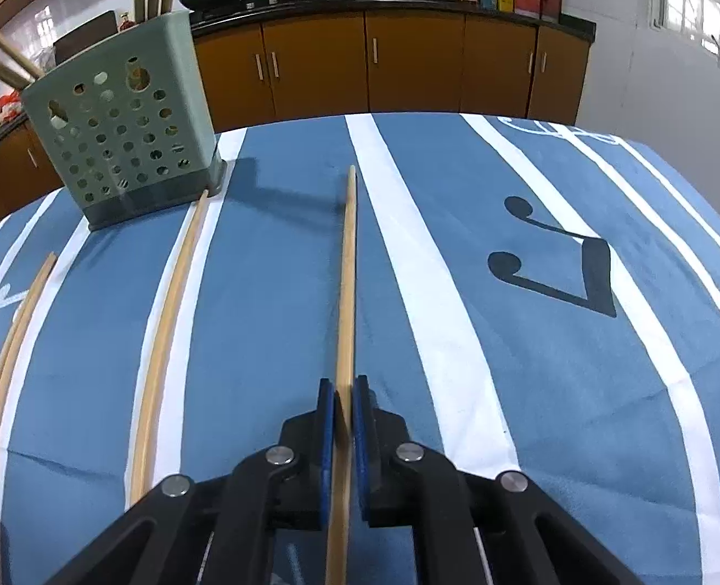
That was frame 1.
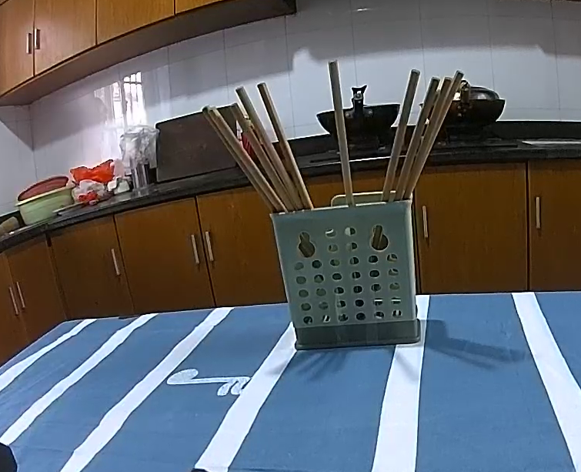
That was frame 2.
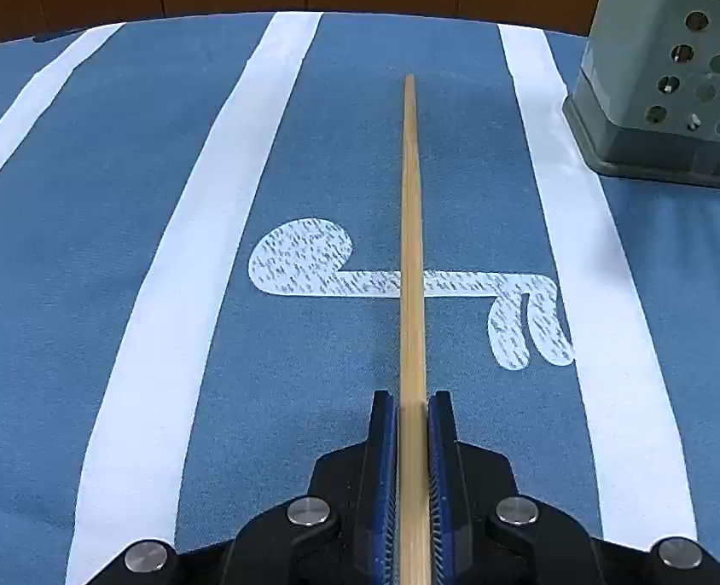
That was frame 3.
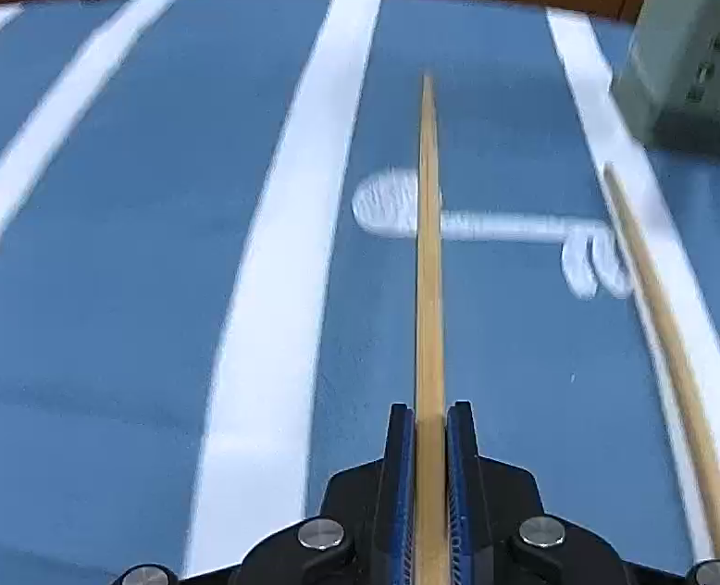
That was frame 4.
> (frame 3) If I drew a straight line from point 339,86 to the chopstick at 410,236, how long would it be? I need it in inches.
4 inches.
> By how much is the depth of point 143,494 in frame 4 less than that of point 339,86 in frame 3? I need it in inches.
4 inches.
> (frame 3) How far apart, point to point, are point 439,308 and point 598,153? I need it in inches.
4 inches.
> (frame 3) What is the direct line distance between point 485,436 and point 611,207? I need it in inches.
4 inches.
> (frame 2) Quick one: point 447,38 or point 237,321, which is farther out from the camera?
Point 447,38.
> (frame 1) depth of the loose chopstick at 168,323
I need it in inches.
6 inches.
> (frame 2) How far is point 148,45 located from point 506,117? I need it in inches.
67 inches.
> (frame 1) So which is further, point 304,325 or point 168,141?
Point 168,141.
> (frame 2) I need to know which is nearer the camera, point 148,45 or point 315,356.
Point 315,356.
